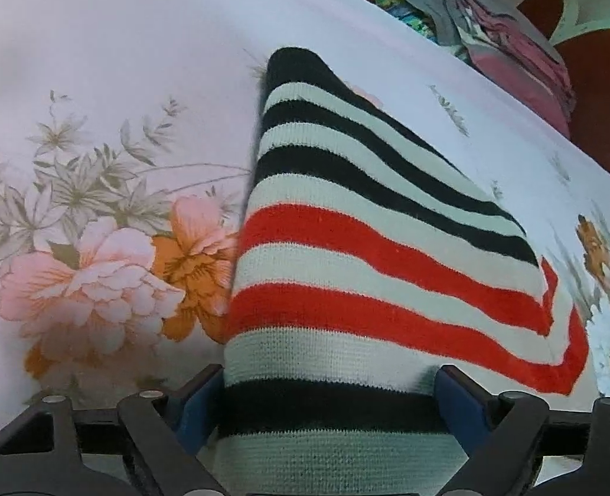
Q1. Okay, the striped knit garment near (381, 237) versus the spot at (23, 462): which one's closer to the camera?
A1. The spot at (23, 462).

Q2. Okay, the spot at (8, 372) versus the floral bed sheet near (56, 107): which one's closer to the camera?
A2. The spot at (8, 372).

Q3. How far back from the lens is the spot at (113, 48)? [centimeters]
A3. 21 centimeters.

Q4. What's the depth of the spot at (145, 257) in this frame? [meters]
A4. 0.17 meters.

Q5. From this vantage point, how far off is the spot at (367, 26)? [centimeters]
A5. 40 centimeters.

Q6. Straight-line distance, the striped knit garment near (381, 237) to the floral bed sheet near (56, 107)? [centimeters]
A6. 16 centimeters.

